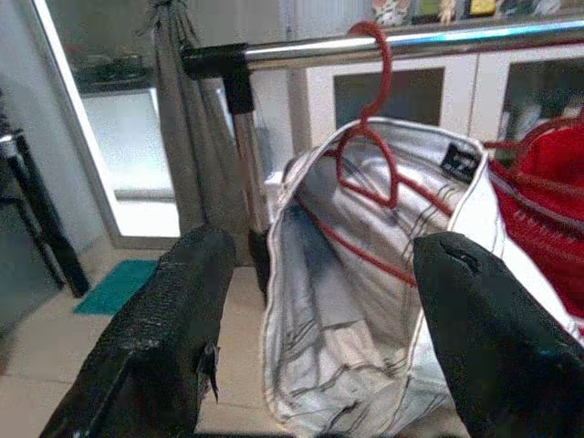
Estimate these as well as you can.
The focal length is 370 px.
**is the camera less than 0.16 metres away from the black end joint
Yes or no?**
no

